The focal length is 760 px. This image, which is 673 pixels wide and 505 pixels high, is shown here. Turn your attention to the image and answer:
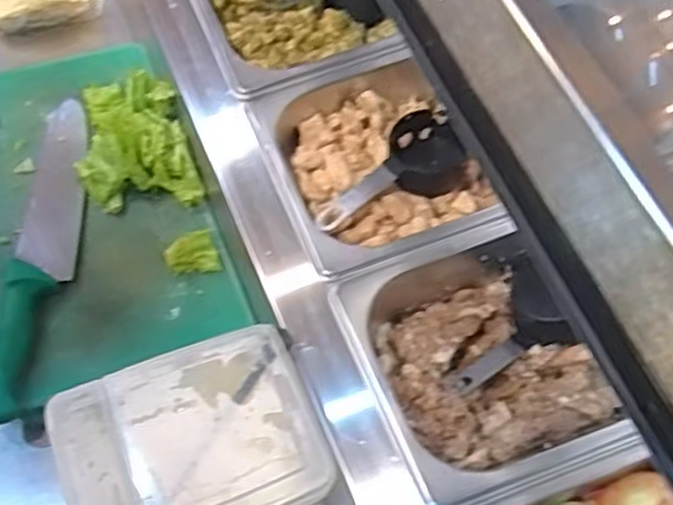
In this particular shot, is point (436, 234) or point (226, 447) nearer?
point (226, 447)

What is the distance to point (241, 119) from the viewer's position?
61.2 centimetres

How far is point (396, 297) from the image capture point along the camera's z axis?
0.580 meters

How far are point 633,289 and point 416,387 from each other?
315 mm

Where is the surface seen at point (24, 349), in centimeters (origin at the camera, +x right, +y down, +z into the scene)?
(-23.8, 7.4, 54.9)

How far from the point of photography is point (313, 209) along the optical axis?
1.930 ft

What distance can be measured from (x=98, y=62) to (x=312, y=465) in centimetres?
45.2

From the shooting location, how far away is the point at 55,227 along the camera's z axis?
2.018 feet

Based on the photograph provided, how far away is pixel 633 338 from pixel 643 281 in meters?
0.019

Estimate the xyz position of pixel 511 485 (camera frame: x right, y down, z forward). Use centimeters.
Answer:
(10.9, 14.9, 48.2)

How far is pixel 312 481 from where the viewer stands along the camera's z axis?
17.98 inches

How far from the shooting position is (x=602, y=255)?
26.9cm

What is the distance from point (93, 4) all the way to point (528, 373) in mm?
555

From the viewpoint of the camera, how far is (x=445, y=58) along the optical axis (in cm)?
32.1

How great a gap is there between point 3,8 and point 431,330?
52.6 centimetres

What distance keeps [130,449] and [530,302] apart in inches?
12.49

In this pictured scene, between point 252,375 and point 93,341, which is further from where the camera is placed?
point 93,341

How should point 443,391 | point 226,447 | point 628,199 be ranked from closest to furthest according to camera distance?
point 628,199
point 226,447
point 443,391

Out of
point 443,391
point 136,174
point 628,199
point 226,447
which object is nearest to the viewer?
point 628,199

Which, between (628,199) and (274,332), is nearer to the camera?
(628,199)

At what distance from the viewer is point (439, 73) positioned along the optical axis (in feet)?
1.072

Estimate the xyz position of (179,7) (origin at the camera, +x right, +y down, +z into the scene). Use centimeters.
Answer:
(-13.8, -21.0, 66.7)

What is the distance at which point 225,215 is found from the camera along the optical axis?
2.130 ft
